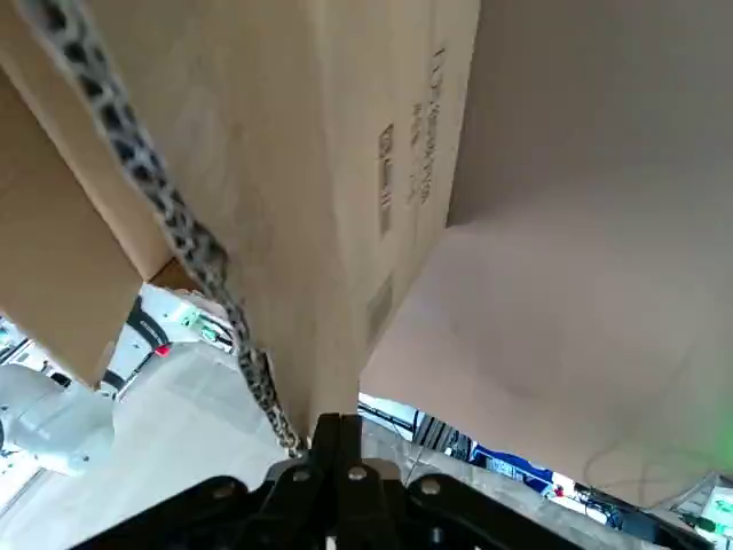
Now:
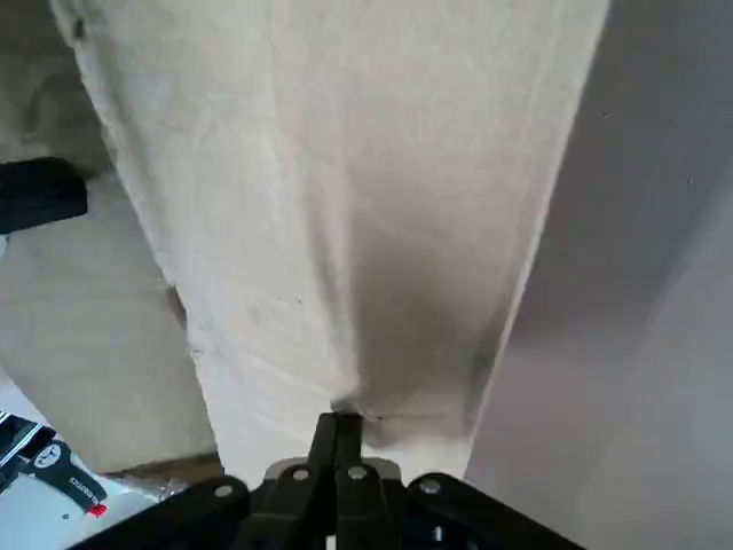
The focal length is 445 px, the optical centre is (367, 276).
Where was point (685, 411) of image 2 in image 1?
[614, 289]
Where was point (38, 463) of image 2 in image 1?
hidden
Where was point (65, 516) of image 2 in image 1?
[135, 345]
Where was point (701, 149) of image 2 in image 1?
[610, 43]
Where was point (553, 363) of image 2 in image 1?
[508, 240]
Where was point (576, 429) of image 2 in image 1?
[530, 303]
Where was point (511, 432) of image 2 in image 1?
[480, 304]
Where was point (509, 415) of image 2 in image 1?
[477, 288]
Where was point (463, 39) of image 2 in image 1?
out of view
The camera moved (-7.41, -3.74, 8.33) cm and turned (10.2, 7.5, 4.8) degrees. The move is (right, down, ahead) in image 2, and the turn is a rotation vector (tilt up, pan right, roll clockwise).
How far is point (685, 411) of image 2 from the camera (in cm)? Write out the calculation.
In image 1: (614, 289)
Lens distortion: small
Without the rotation = (614, 289) rotated by (-10.2, -7.5, -4.8) degrees = (549, 349)
Parallax in x = 549 - 685 = -136 px
Pixels from centre = 549 - 367 = 182 px
Depth = (focal length * move right - pixels from centre * move ahead) / parallax = (445 * (-7.41) - 182 * 8.33) / (-136) = (-3297.45 - 1516.06) / (-136) = -4813.51 / (-136) = 35.4 cm
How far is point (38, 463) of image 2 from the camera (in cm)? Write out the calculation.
In image 1: hidden, so can't triangulate
Estimated depth ≈ 62.1 cm
